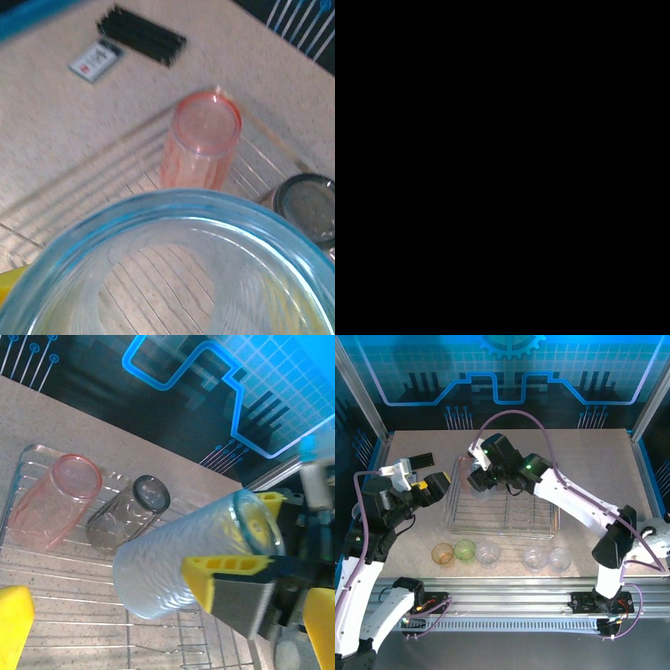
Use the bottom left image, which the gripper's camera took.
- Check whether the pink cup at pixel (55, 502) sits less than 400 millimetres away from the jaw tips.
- Yes
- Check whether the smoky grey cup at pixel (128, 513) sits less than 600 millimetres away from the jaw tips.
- Yes
